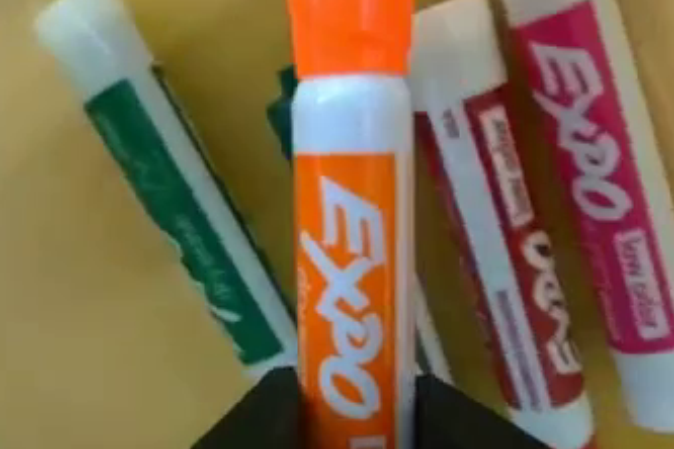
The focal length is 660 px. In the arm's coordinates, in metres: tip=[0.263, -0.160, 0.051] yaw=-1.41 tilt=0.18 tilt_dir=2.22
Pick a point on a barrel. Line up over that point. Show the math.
Barrel: at (353, 447)
Spot straight below the gripper: (363, 401)
Error right in the picture ≈ 0.000 m
Error up in the picture ≈ 0.005 m (as if seen from straight overhead; perspective puts the point's pixel below the landing spot)
Picture right, in the arm's axes = (cos(yaw), sin(yaw)) = (cos(-1.41), sin(-1.41)) = (0.160, -0.987)
Picture up, in the arm's axes = (-sin(yaw), cos(yaw)) = (0.987, 0.160)
Move = error right * picture right + error up * picture up = 0.000 * (0.160, -0.987) + 0.005 * (0.987, 0.160) = (0.005, 0.001) m
New position = tip + move = (0.263, -0.160) + (0.005, 0.001) = (0.268, -0.159) m
Length of the move = sqrt(0.005^2 + 0.001^2) = 0.005 m
Lined up before moving (within 0.02 m)? 0.005 < 0.02, so yes
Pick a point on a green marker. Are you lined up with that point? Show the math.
Green marker: at (166, 203)
Spot straight below the gripper: (363, 401)
Error right in the picture ≈ -0.041 m
Error up in the picture ≈ 0.025 m
Picture right, in the arm's axes = (cos(yaw), sin(yaw)) = (cos(-1.41), sin(-1.41)) = (0.160, -0.987)
Picture up, in the arm's axes = (-sin(yaw), cos(yaw)) = (0.987, 0.160)
Move = error right * picture right + error up * picture up = -0.041 * (0.160, -0.987) + 0.025 * (0.987, 0.160) = (0.018, 0.044) m
New position = tip + move = (0.263, -0.160) + (0.018, 0.044) = (0.281, -0.116) m
Length of the move = sqrt(0.018^2 + 0.044^2) = 0.048 m
Lined up (within 0.02 m)? 0.048 >= 0.02, so no
